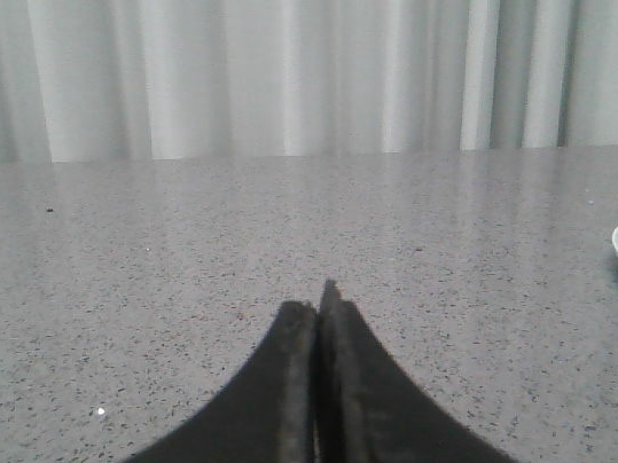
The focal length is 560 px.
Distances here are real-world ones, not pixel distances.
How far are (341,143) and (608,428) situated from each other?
0.566m

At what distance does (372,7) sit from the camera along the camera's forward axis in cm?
69.9

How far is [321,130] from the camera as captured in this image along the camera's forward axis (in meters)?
0.752

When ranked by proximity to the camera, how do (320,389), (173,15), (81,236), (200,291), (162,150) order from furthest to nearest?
(162,150), (173,15), (81,236), (200,291), (320,389)

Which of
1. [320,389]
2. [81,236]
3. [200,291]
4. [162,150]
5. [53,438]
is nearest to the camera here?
[320,389]

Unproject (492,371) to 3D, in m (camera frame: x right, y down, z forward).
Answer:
(0.092, 0.070, 0.284)

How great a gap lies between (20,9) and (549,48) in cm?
66.4

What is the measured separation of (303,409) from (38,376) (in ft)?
0.864

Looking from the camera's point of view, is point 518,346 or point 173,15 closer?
point 518,346

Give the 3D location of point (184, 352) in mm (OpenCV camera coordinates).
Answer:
(-68, 66, 311)

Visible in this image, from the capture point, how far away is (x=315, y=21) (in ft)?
2.293

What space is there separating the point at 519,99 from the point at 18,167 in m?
0.671

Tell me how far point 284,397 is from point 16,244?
46.4 cm

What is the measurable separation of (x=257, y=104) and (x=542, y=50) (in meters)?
0.376

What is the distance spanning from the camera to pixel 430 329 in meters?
0.323

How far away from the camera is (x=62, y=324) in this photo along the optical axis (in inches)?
13.60

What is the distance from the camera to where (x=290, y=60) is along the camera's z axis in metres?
0.706

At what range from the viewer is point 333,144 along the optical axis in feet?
2.502

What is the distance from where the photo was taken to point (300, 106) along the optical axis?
0.729 m

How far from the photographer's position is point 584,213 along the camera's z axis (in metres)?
0.499

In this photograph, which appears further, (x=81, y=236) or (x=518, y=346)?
(x=81, y=236)

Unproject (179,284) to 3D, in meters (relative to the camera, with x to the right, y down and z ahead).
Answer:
(-0.089, 0.036, 0.389)

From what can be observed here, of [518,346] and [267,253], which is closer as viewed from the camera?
[518,346]
